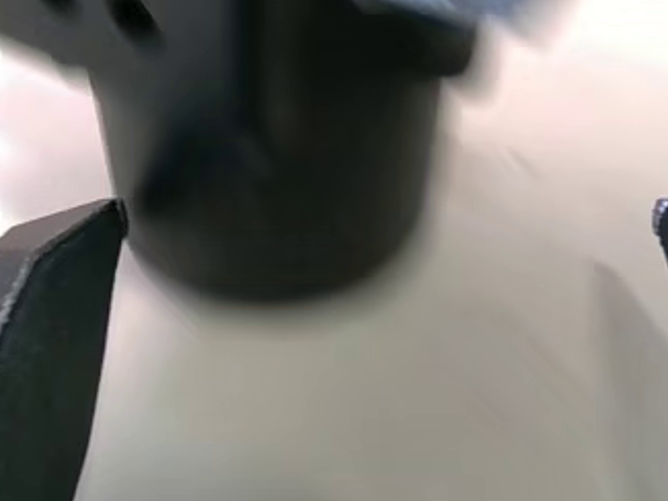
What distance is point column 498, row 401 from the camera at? Approximately 0.102 metres.
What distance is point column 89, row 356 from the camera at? Approximately 0.088 metres.
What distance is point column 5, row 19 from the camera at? Approximately 0.091 metres.
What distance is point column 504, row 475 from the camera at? Approximately 0.095 metres.
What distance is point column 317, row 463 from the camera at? Approximately 0.096 metres.
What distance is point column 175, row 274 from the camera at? Approximately 0.113 metres.
